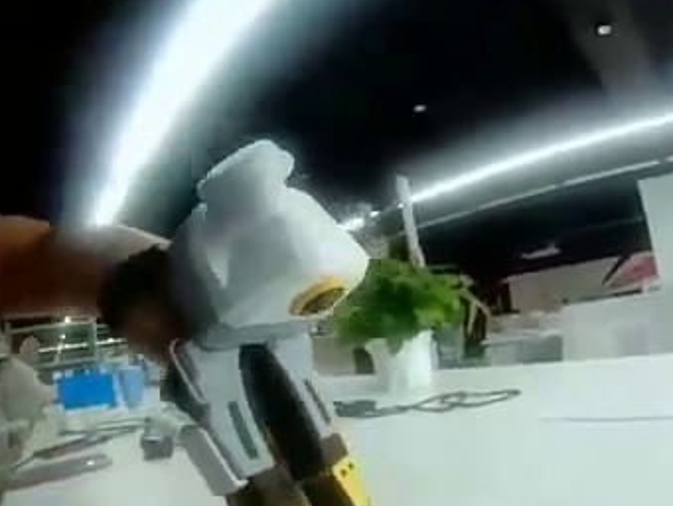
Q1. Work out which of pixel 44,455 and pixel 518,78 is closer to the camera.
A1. pixel 44,455

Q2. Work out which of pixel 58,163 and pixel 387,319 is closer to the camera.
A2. pixel 387,319

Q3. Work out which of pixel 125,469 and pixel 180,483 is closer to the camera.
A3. pixel 180,483

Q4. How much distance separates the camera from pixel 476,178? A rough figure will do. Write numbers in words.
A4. one hundred sixty-eight inches

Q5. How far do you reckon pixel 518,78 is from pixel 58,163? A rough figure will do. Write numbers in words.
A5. one hundred fifty inches

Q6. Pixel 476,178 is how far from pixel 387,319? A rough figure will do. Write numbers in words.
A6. one hundred forty-eight inches

